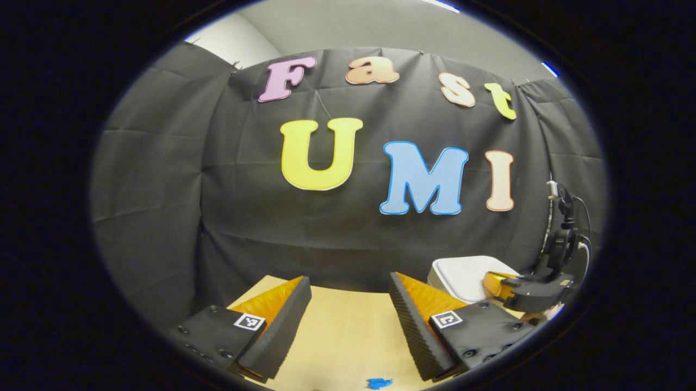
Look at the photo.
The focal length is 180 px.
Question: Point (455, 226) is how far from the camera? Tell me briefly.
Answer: In camera coordinates, point (455, 226) has a depth of 0.651 meters.

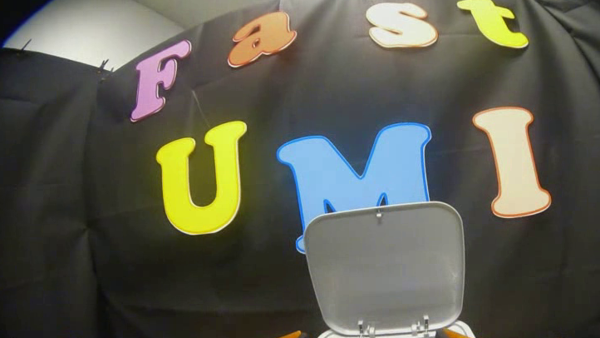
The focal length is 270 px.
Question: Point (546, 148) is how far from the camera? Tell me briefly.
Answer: In camera coordinates, point (546, 148) has a depth of 0.438 meters.

